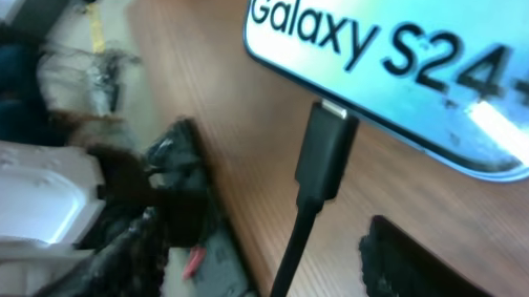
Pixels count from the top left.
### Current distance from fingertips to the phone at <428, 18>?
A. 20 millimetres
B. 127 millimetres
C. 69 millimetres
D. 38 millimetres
C

